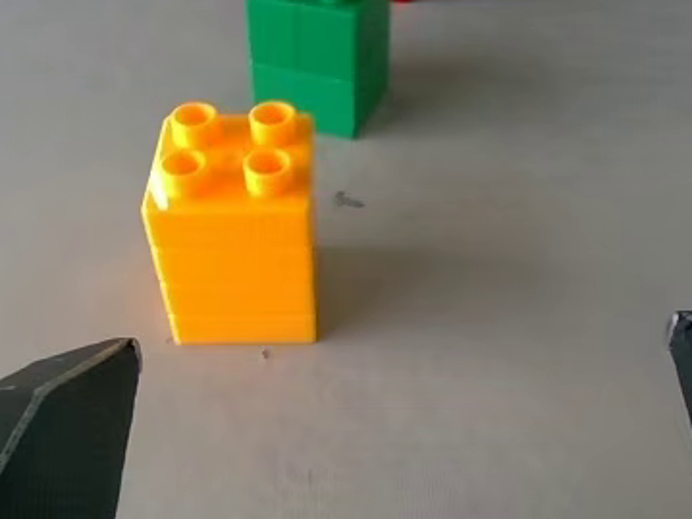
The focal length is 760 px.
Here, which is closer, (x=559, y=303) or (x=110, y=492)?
(x=110, y=492)

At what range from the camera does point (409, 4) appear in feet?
0.907

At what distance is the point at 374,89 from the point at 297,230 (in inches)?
3.50

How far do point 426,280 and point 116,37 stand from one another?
14.6cm

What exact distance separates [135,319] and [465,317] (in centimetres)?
7.7

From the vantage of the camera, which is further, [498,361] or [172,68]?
[172,68]

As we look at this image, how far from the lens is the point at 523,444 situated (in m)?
0.155

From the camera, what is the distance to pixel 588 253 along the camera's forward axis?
0.626ft

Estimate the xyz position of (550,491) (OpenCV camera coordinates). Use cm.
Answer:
(4.0, 4.5, 14.7)

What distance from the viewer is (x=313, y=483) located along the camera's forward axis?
0.493 feet

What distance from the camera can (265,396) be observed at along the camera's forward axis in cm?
16.5

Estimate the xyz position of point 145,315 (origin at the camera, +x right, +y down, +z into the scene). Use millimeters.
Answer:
(-47, 13, 179)

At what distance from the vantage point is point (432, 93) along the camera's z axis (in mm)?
242

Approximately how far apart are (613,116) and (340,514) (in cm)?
14.5

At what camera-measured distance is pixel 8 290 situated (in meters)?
0.182

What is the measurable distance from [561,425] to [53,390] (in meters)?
0.114

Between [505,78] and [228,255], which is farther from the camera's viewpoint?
[505,78]

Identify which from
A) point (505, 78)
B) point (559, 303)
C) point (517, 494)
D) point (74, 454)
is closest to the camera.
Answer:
point (74, 454)

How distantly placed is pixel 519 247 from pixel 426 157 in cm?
4.3

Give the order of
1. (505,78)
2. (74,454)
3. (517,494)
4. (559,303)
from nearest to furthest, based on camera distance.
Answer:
(74,454) < (517,494) < (559,303) < (505,78)

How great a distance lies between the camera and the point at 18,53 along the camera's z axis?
257 millimetres

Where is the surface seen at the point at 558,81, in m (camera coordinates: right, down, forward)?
(0.065, -0.055, 0.241)

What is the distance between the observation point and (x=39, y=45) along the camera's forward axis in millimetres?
260
